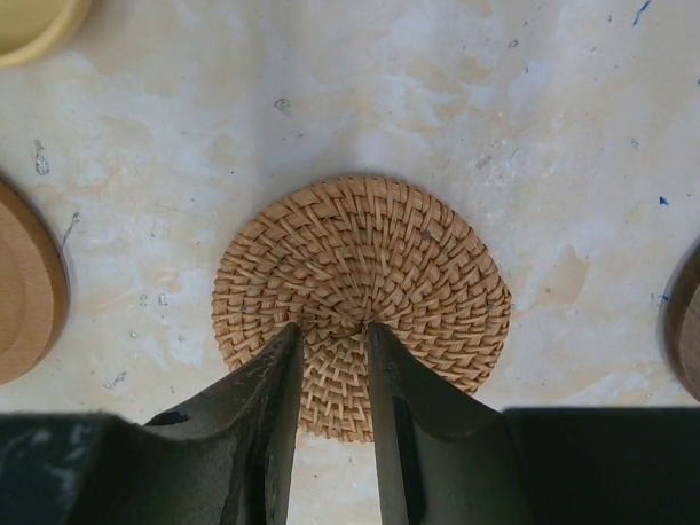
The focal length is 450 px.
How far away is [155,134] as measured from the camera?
137mm

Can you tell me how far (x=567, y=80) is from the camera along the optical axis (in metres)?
0.131

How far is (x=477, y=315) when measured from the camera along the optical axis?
14.9 centimetres

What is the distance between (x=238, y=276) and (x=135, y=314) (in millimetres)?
44

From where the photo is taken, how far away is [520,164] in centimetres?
13.9

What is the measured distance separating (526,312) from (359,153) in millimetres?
79

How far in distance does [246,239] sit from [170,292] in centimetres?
3.7

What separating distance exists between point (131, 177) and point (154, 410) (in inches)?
3.53

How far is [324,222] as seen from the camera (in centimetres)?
14.0

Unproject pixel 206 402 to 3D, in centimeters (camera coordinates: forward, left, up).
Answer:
(8.1, 2.6, -2.6)

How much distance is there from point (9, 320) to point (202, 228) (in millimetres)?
76

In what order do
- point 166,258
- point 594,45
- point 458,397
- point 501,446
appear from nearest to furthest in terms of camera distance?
point 501,446 < point 458,397 < point 594,45 < point 166,258

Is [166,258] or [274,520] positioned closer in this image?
[274,520]

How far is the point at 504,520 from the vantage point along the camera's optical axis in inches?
1.56

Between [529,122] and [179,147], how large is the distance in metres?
0.107

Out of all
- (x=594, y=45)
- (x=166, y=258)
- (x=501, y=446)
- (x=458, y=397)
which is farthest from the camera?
(x=166, y=258)

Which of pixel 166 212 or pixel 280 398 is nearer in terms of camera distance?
pixel 280 398

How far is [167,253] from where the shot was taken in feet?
0.491

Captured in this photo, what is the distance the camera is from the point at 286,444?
10.9cm

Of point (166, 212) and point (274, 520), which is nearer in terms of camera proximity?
point (274, 520)

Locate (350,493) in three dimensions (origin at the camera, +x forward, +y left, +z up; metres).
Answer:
(0.183, 0.000, -0.096)

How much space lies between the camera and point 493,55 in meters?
0.129

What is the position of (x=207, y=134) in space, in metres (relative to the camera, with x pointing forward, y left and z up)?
(0.137, 0.043, 0.039)
